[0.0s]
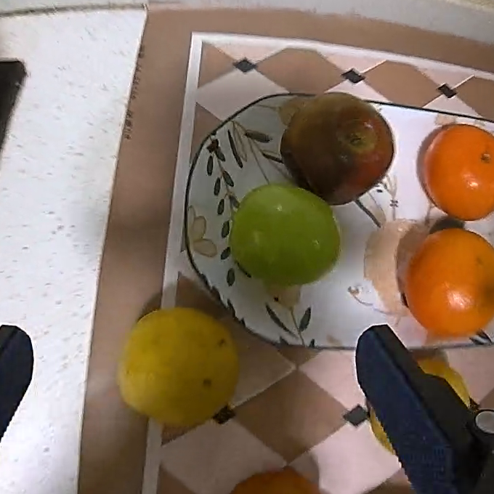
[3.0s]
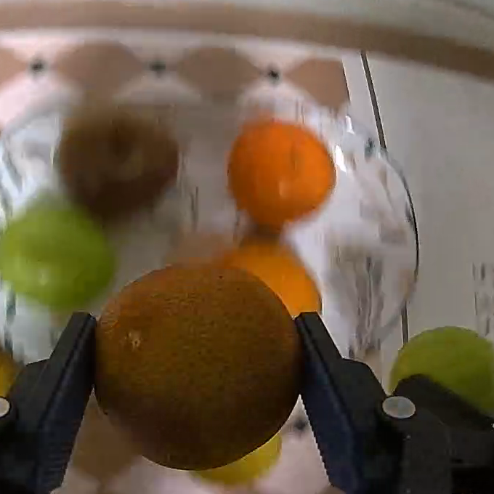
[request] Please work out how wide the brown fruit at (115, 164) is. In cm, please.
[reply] Approximately 6.3 centimetres.
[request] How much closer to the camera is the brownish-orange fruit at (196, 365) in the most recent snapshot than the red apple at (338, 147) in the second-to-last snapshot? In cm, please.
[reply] 13.6 centimetres.
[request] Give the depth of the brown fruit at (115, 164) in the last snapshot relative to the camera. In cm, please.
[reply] Approximately 20.8 centimetres.
